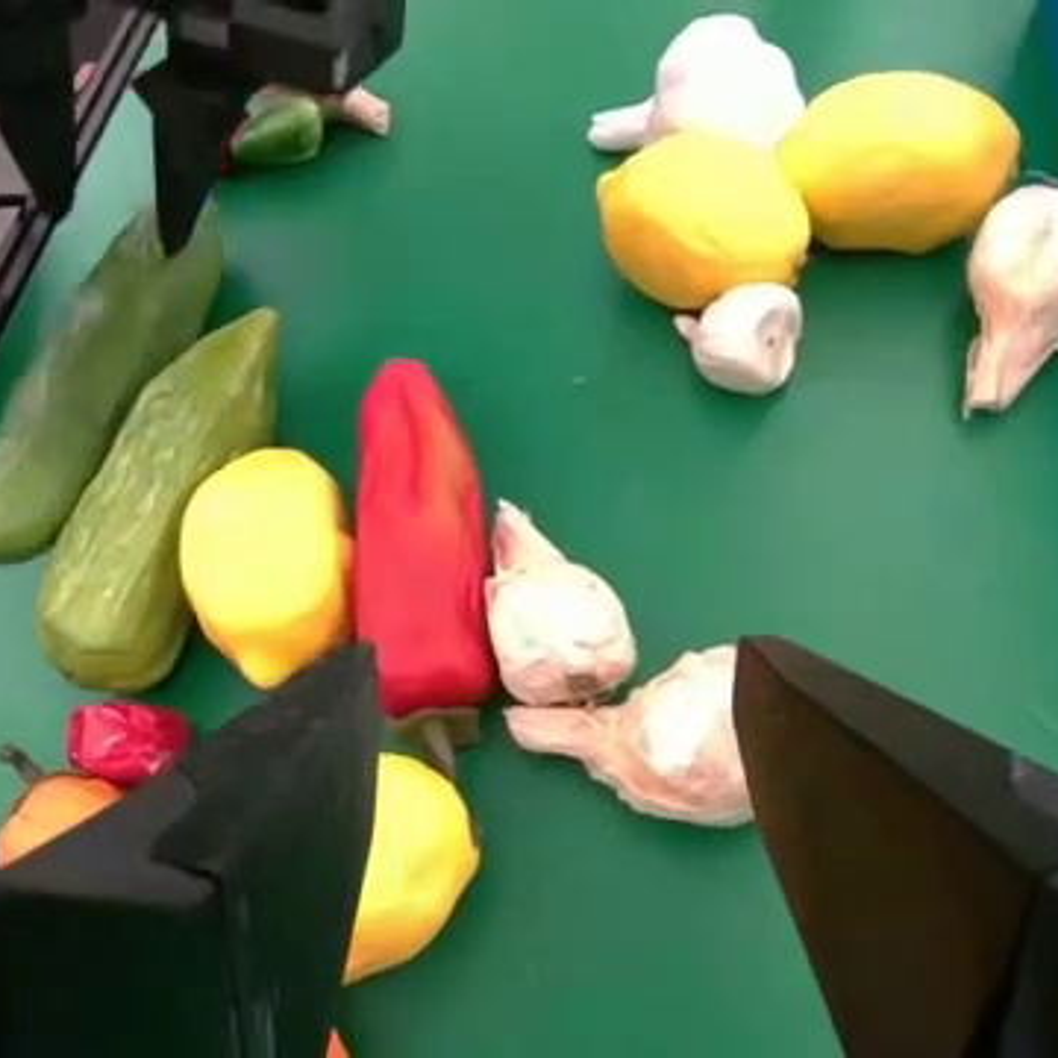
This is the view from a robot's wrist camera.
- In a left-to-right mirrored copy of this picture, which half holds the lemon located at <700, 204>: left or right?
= left
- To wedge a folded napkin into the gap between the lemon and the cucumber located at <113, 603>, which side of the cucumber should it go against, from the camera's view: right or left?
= right
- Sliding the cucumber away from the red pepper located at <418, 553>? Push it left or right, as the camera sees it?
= left
